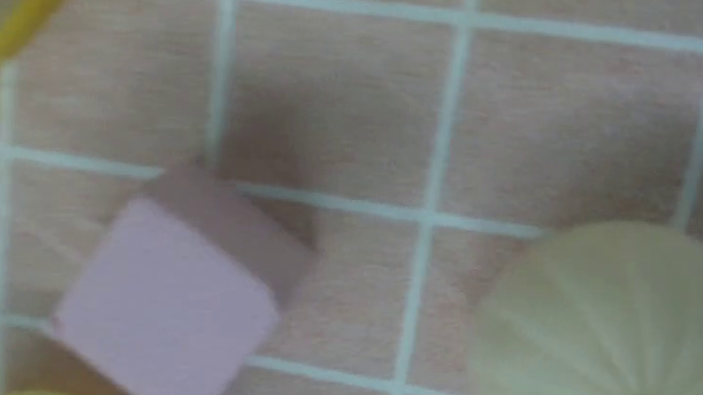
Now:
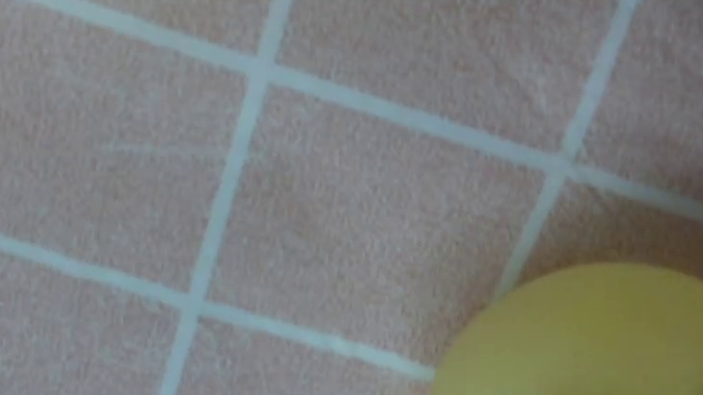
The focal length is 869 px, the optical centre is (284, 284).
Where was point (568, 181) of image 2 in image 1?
[3, 325]
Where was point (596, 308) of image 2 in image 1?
out of view
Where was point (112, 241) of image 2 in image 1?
out of view
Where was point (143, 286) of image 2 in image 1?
out of view
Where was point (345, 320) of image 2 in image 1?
out of view
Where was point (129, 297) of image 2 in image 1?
out of view
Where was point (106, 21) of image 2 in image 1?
out of view
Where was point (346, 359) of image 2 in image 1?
out of view
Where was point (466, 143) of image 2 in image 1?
out of view
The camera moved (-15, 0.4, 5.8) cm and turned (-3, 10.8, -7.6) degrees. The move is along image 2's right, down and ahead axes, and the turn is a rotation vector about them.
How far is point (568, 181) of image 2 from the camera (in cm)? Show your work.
In image 1: (3, 325)
Lens distortion: small
Corrected for the turn = (3, 325) rotated by (3, -10.8, 7.6) degrees = (-192, 229)
Shift in x = -192 − 568 = -760 px
Pixels from centre = -192 − 284 = -476 px
Depth = (focal length × move right − pixels from centre × move ahead) ÷ shift = (869 × (-15) − (-476) × 5.8) ÷ (-760) = (-13035 − (-2760.8)) ÷ (-760) = -10274.2 ÷ (-760) = 13.5 cm
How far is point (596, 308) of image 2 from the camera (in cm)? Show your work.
In image 1: out of view, so can't triangulate
Depth ≈ 11.8 cm
